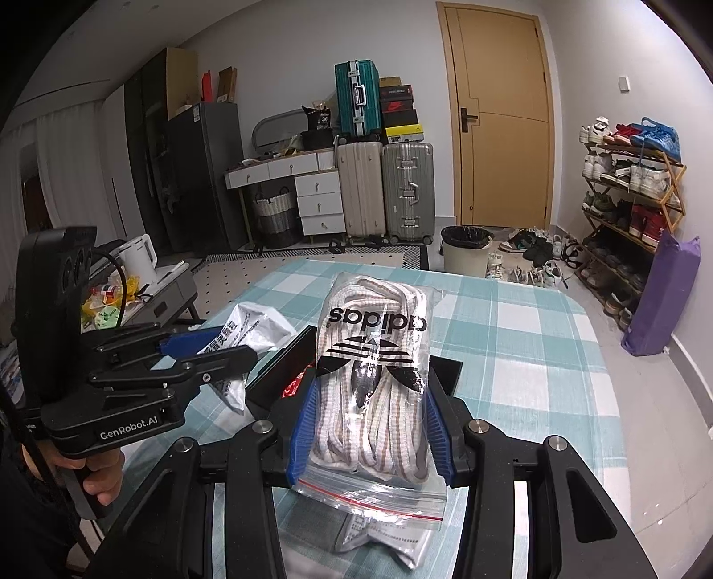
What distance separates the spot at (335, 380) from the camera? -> 4.3 inches
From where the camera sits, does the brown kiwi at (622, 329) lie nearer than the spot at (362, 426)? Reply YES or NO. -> I'd need a view that shows the brown kiwi, and this one doesn't.
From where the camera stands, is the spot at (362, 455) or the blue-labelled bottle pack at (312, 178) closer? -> I can't find the blue-labelled bottle pack in this picture.
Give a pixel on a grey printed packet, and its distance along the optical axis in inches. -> (388, 539), 6.1 inches
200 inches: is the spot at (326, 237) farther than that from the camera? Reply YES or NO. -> NO
